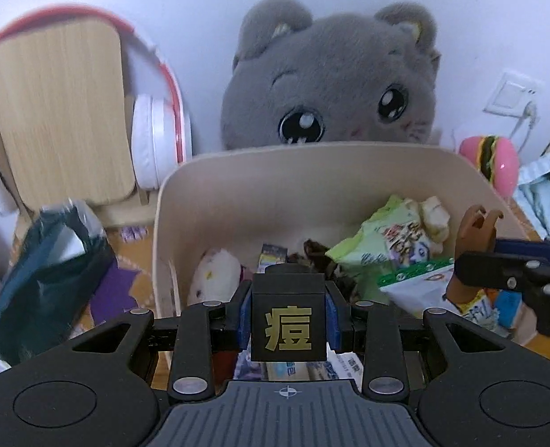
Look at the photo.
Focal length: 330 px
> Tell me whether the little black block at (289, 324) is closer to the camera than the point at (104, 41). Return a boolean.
True
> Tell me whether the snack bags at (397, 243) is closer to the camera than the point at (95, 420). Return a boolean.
False
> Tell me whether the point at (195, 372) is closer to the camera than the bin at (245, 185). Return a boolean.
True
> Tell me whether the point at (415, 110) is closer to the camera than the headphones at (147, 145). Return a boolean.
False
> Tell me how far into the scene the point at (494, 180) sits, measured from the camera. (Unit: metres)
It's about 0.36 m away.
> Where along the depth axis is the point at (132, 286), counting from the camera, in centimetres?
29 cm.
